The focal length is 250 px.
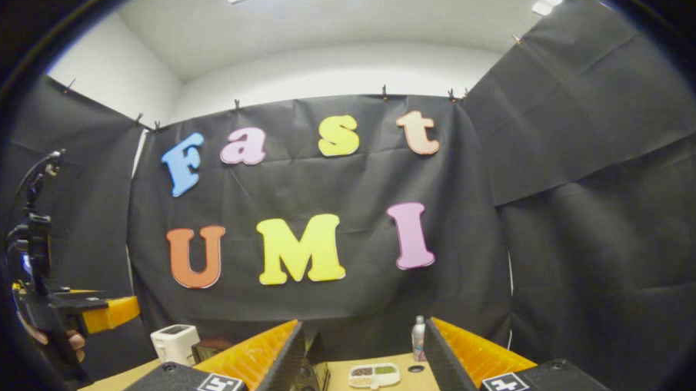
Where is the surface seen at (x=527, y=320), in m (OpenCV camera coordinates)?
(0.707, 0.532, 0.662)

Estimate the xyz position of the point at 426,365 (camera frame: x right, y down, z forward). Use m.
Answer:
(0.246, 0.602, 0.581)

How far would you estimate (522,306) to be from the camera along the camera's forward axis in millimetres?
714

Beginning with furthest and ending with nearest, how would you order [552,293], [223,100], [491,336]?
[223,100] → [491,336] → [552,293]

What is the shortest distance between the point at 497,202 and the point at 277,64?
5.836ft

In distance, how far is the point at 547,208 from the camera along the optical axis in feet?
2.155

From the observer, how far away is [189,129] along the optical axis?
1088 mm

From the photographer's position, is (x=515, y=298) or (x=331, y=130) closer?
(x=515, y=298)

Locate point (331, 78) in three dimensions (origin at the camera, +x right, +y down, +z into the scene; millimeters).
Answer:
(-119, -876, 1462)

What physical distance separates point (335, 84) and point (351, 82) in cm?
10.1

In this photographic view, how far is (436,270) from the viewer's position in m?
0.901

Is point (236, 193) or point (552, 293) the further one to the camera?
point (236, 193)

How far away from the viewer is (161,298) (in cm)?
77.0

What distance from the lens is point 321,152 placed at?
107.3cm

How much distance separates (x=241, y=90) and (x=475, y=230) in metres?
1.724

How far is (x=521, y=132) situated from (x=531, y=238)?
46.7 centimetres

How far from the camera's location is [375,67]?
1.488m

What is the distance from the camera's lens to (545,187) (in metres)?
0.660

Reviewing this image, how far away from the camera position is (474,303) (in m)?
0.833

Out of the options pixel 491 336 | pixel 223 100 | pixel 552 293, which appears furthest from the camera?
pixel 223 100

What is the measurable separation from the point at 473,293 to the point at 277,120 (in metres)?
1.254

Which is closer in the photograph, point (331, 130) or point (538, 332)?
point (538, 332)

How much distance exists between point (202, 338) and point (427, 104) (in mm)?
1647
